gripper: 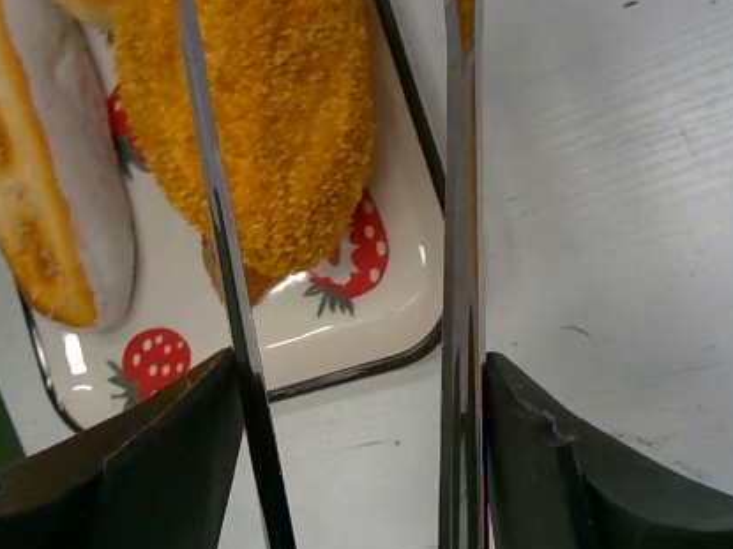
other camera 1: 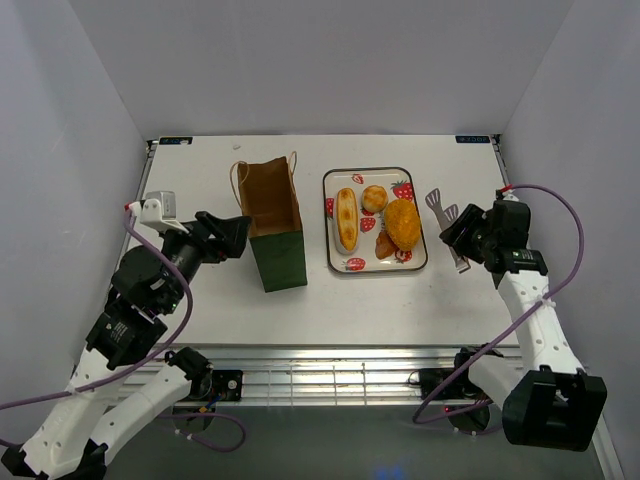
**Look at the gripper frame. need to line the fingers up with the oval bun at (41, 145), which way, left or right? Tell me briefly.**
Left, as far as I can tell.

